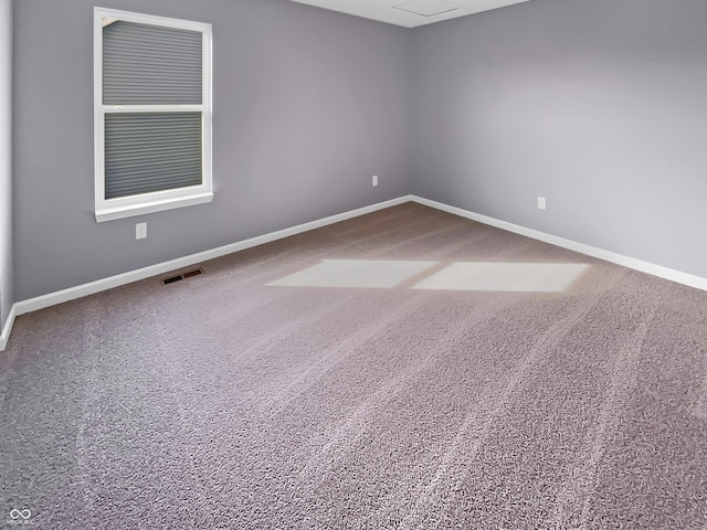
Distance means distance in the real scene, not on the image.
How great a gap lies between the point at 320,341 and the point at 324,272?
3.89 ft

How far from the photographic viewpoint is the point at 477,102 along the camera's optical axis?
5051mm

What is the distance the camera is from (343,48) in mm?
4887

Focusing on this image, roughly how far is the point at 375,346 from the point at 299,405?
2.26 feet

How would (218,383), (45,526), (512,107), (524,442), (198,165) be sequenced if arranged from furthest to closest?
(512,107), (198,165), (218,383), (524,442), (45,526)

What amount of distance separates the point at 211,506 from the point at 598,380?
1.90 metres

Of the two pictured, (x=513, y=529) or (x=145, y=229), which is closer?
(x=513, y=529)

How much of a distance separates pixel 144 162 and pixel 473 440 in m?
3.12

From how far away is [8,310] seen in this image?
2.80 metres

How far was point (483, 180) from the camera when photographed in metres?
5.19

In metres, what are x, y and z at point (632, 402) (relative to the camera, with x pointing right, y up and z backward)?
(1.31, -0.65, -2.18)

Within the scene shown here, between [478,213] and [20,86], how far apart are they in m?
4.31

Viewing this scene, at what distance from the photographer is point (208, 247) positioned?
13.4 feet

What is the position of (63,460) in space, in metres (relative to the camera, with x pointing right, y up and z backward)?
(-1.12, -0.76, -1.79)

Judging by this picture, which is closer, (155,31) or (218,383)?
(218,383)

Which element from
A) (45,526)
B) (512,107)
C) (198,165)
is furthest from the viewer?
(512,107)

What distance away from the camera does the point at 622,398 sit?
7.25 feet

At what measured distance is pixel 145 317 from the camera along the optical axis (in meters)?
3.02

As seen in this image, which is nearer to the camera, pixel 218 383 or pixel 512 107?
pixel 218 383

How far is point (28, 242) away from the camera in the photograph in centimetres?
300

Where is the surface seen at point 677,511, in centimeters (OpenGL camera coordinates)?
(110, -84, -157)

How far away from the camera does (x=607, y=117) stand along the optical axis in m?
3.90

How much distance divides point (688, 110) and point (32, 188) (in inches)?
179
